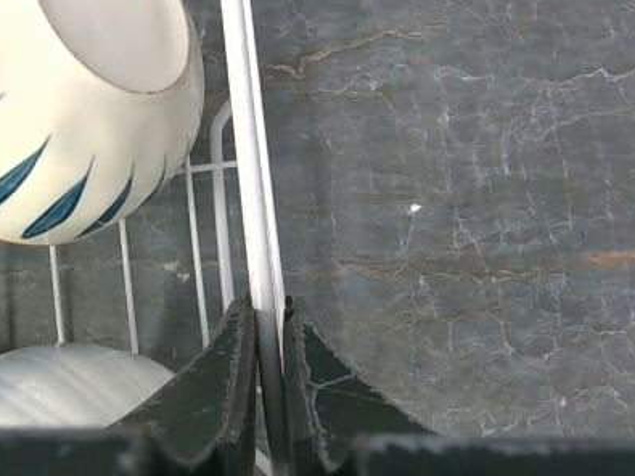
Question: Checking: how far is the blue-leaf bowl near 7,52 from the spot at pixel 555,404 (inches)?
Answer: 10.0 inches.

Question: Answer this for the image: the spot at pixel 36,303 closer to the camera than the spot at pixel 155,177?
Answer: No.

Question: Please report the distance between the lens and the blue-leaf bowl near 7,52. Give it in inches.
Answer: 5.7 inches.

Question: At what distance from the camera does the spot at pixel 278,365 appear (inches)?
Answer: 3.9 inches.

Question: the depth at the spot at pixel 555,404 (inches)?
Answer: 11.0 inches.

Question: depth of the spot at pixel 582,87
Give it in inches.
Answer: 11.6 inches.

Question: Quick check: how far is the spot at pixel 582,87 from the spot at pixel 36,303 (inches)?
Answer: 10.4 inches.

